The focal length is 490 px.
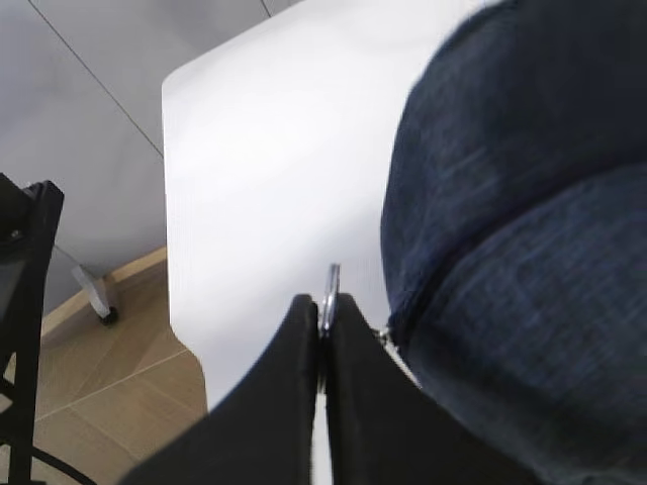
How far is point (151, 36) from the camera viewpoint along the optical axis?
103.2cm

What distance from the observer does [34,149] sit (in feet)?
3.900

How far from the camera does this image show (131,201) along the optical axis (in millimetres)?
1369

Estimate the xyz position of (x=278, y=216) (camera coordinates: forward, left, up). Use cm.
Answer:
(41.6, 4.0, 0.6)

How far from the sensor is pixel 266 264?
386 millimetres

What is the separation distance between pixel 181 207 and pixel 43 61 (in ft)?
2.605

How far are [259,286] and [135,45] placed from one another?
2.826ft

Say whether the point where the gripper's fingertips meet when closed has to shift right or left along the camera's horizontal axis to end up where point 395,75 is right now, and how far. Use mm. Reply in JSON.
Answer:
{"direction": "right", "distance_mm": 68}

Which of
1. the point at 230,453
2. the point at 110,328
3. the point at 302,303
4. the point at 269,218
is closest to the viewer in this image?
the point at 230,453

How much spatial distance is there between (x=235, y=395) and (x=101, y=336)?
63.19 inches

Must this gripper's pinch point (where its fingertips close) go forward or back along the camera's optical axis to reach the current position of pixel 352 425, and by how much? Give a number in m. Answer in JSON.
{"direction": "back", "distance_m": 0.052}

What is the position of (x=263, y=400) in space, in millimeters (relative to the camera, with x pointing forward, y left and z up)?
(76, 10, -27)

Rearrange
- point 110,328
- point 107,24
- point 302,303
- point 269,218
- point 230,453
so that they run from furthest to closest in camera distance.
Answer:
point 110,328 → point 107,24 → point 269,218 → point 302,303 → point 230,453

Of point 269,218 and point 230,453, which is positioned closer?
point 230,453

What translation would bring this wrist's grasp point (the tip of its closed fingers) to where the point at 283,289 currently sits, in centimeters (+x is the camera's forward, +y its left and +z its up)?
(24.2, 3.0, -2.2)

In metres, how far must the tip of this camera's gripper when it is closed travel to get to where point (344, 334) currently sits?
0.024

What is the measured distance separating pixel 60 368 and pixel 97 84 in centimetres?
88.3

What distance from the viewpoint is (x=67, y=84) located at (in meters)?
1.087

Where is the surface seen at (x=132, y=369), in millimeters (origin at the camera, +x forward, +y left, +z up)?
(1373, 530, -399)

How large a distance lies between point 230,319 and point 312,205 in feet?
0.371

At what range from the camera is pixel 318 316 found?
10.8 centimetres

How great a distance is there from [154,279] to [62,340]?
13.31 inches

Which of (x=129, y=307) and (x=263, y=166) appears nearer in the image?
(x=263, y=166)

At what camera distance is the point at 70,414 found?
1.359 meters

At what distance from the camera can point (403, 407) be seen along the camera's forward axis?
74mm

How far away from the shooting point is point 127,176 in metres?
1.305

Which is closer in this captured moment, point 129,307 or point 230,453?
point 230,453
